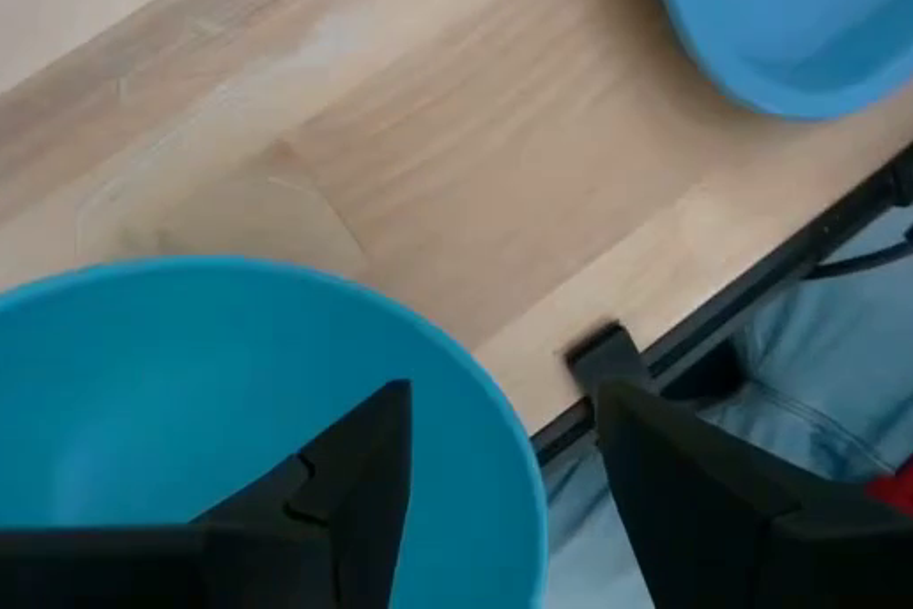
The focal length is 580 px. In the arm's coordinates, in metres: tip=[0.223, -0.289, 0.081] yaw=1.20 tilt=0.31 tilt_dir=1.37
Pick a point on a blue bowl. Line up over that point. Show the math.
Blue bowl: at (142, 434)
Spot straight below the gripper: (464, 355)
Offset right in the picture ≈ -0.083 m
Offset up in the picture ≈ -0.041 m
Picture right, in the arm's axes = (cos(yaw), sin(yaw)) = (cos(1.20), sin(1.20)) = (0.362, 0.932)
Picture up, in the arm's axes = (-sin(yaw), cos(yaw)) = (-0.932, 0.362)
Move = offset right × picture right + offset up × picture up = -0.083 × (0.362, 0.932) + (-0.041) × (-0.932, 0.362) = (0.008, -0.092) m
New position = tip + move = (0.223, -0.289) + (0.008, -0.092) = (0.231, -0.381) m
Length of the move = √(0.008² + (-0.092)²) = 0.092 m
Lined up to begin with (within 0.02 m)? 0.092 ≥ 0.02, so no
